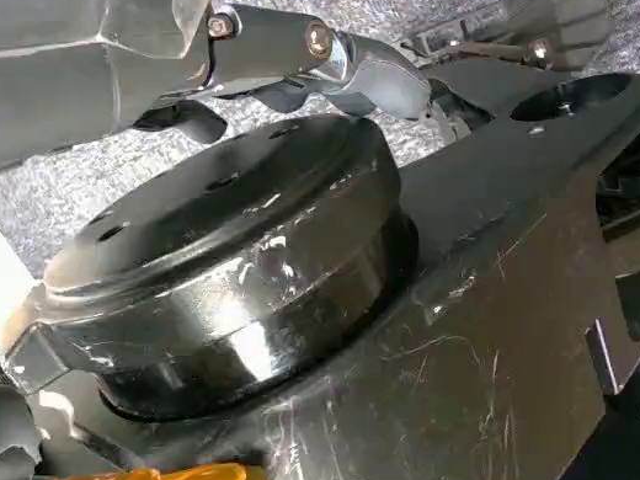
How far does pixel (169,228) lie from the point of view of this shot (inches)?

Approx. 4.7 in.

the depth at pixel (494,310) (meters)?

Approx. 0.145 m.

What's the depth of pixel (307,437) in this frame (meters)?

Approx. 0.119 m.

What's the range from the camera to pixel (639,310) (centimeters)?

Approx. 19.6 cm.

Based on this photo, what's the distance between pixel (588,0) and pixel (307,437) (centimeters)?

Approx. 51.2 cm.

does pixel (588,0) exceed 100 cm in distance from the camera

No.

